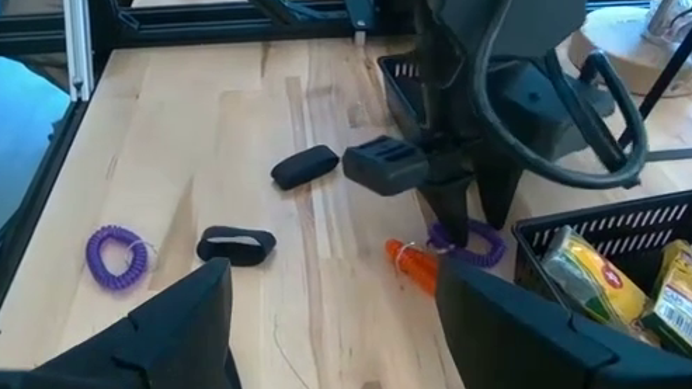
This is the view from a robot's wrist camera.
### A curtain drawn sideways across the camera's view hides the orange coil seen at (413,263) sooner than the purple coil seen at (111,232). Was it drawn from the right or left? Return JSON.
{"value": "right"}

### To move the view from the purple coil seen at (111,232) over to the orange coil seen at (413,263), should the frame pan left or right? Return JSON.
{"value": "right"}

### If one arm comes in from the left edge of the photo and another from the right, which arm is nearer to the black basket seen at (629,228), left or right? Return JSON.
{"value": "right"}

